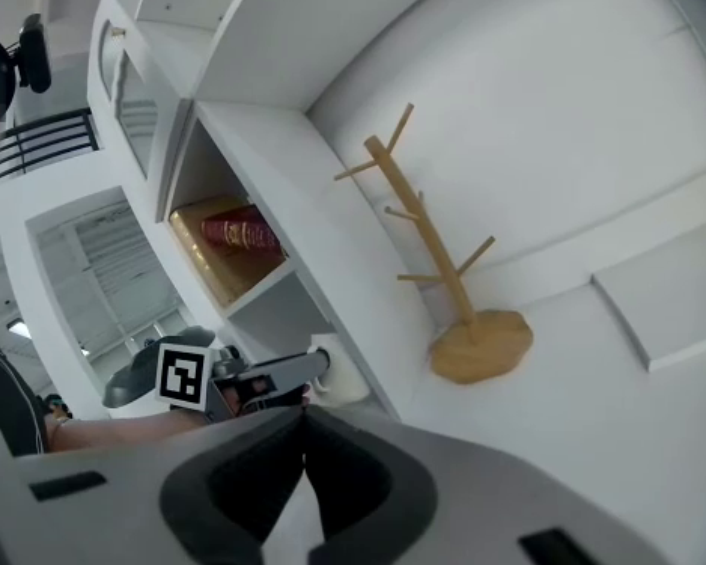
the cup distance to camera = 0.275 meters
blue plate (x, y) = Not in this picture
